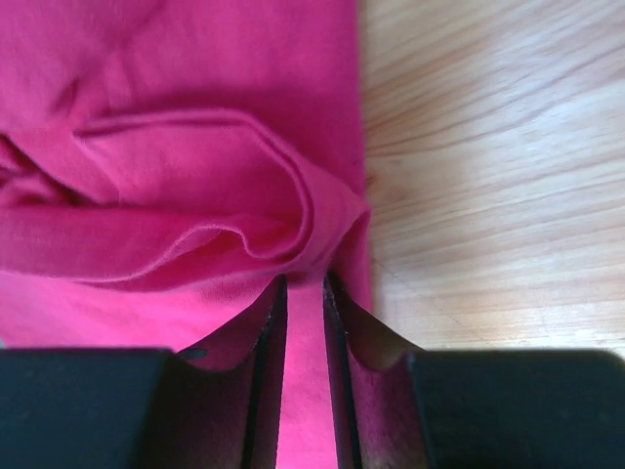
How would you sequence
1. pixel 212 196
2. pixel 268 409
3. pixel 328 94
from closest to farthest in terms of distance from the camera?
pixel 268 409, pixel 328 94, pixel 212 196

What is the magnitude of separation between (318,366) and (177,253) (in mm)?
82

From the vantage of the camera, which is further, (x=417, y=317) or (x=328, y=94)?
(x=417, y=317)

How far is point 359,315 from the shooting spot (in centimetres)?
10.2

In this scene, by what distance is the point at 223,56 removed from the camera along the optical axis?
0.107m

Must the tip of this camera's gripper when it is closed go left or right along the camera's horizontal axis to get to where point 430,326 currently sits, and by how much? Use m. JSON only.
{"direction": "right", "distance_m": 0.051}

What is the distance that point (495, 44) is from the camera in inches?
3.61

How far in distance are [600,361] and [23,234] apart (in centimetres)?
18.5

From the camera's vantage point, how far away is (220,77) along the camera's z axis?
0.111 metres

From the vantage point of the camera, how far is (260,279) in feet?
0.478

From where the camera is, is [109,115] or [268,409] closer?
[268,409]

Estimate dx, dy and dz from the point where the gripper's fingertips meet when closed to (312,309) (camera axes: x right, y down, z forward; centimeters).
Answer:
(0.3, 1.1, 0.4)

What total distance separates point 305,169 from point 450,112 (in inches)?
1.74

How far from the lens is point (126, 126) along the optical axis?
4.87 inches

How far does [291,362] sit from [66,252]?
106 mm

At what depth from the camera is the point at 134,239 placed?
0.142 meters

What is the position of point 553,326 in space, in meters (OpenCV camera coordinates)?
(0.089, 0.034, 0.136)

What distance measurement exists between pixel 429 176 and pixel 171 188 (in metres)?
0.089

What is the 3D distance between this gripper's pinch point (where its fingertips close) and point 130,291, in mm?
72

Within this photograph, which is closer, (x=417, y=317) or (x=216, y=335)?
(x=216, y=335)

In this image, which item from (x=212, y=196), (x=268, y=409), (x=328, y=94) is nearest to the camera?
(x=268, y=409)

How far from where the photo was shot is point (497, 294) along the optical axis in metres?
0.135

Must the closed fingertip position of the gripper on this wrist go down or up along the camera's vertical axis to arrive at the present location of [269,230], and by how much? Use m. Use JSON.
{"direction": "up", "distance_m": 0.021}

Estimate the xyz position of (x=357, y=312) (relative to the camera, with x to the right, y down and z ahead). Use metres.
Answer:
(0.014, 0.022, 0.104)

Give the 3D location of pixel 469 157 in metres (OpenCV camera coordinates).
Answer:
(0.047, -0.022, 0.110)

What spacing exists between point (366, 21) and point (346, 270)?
3.10 inches

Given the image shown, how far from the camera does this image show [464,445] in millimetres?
29
